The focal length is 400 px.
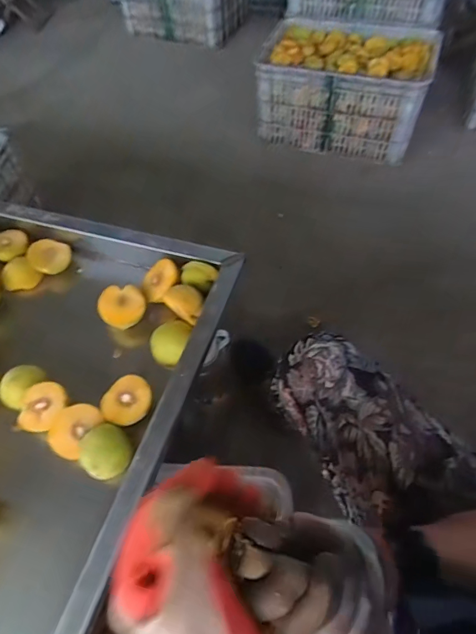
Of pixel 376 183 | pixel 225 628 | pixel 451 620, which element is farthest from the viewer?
pixel 376 183

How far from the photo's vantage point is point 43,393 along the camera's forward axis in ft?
1.606

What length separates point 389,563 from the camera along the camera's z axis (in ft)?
1.095

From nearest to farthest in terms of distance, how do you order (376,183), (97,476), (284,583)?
(284,583) → (97,476) → (376,183)

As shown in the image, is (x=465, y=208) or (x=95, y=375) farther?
(x=465, y=208)

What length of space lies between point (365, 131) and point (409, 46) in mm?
256

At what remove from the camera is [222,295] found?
525 mm

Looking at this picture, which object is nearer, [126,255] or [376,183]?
[126,255]

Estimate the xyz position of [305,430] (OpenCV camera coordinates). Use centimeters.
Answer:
(8.0, 13.4, 47.0)

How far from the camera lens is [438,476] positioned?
394 millimetres

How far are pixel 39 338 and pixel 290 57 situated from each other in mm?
1280

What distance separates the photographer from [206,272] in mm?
557

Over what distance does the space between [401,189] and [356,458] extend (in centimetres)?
113.6

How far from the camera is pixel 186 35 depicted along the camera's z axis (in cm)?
220.9

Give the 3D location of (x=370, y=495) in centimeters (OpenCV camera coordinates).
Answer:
(13.7, 18.4, 41.2)

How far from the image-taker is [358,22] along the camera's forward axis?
1.215 metres

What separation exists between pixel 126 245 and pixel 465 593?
0.553 metres

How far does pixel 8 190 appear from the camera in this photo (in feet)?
3.871

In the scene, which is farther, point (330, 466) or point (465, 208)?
point (465, 208)

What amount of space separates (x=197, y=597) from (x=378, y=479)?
0.231 metres

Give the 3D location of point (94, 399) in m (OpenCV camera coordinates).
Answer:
(-0.245, 0.141, 0.681)

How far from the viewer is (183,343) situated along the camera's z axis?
52.1 cm

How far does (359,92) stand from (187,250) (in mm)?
906
